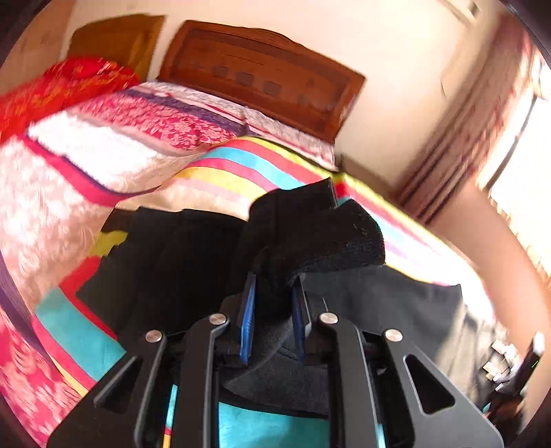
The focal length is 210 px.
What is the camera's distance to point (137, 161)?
56.1 cm

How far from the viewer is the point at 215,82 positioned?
4.333ft

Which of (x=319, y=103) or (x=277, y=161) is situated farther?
(x=319, y=103)

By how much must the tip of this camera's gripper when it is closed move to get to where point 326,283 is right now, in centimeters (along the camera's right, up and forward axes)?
(6.0, -2.8, 10.1)

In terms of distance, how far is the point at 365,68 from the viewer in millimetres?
1151

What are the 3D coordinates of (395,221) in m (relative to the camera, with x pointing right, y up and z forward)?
(0.294, 0.015, 0.459)

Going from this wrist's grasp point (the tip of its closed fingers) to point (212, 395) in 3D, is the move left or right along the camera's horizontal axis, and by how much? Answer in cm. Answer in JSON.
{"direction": "left", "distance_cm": 1.7}

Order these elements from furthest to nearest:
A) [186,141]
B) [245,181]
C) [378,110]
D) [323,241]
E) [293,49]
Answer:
[378,110]
[293,49]
[186,141]
[245,181]
[323,241]

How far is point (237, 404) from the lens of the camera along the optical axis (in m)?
0.132

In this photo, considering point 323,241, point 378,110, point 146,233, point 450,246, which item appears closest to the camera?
point 323,241

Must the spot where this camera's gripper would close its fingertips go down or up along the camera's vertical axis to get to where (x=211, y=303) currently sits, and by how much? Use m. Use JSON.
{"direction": "down", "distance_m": 0.029}

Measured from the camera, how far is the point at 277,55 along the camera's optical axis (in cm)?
116.4

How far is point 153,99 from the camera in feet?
3.337

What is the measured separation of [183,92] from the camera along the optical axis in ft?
4.134

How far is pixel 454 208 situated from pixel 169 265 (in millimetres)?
1624

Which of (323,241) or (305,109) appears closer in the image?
(323,241)

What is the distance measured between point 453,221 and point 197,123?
166.9 cm

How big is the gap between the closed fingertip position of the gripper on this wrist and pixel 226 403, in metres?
0.124

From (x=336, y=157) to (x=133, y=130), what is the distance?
4.696 ft

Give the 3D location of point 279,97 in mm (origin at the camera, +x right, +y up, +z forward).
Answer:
(38, 942, 1332)

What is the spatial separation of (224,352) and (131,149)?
78.6cm

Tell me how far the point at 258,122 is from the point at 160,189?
46.38 inches

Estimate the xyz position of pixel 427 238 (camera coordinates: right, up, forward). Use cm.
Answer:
(44.2, -3.3, 49.7)

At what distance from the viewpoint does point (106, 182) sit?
446 millimetres

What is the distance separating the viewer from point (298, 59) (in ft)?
3.818

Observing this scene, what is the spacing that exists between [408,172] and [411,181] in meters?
0.143
